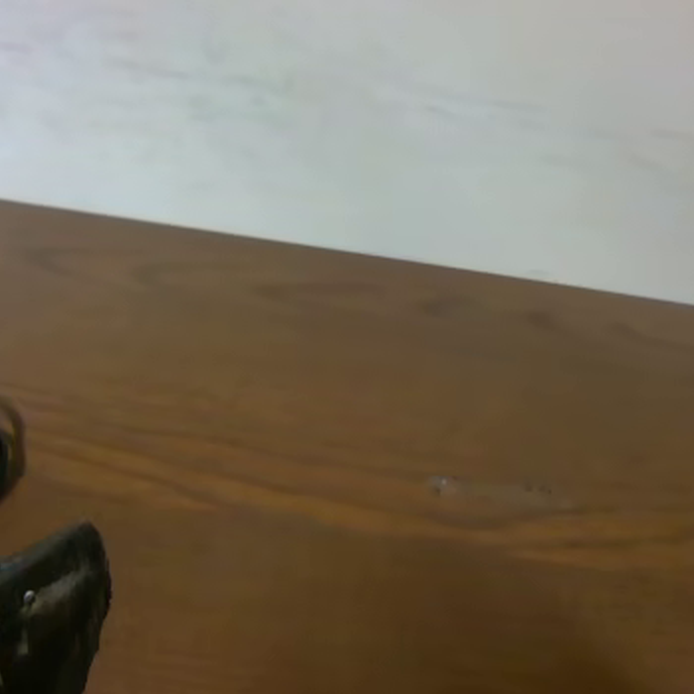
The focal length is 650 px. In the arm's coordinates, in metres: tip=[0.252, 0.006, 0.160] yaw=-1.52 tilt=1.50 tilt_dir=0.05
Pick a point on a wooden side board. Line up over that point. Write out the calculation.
Wooden side board: at (427, 474)
Spot straight below the gripper: below the picture
Error right in the picture ≈ 0.019 m
Error up in the picture ≈ 0.224 m
Picture right, in the arm's axes = (cos(yaw), sin(yaw)) = (cos(-1.52), sin(-1.52)) = (0.051, -0.999)
Picture up, in the arm's axes = (-sin(yaw), cos(yaw)) = (0.999, 0.051)
Move = error right · picture right + error up · picture up = 0.019 · (0.051, -0.999) + 0.224 · (0.999, 0.051) = (0.225, -0.008) m
Goal = tip + move = (0.252, 0.006) + (0.225, -0.008) = (0.477, -0.002) m
Length of the move = √(0.225² + (-0.008)²) = 0.225 m
Lined up before moving (within 0.02 m)? 0.225 ≥ 0.02, so no
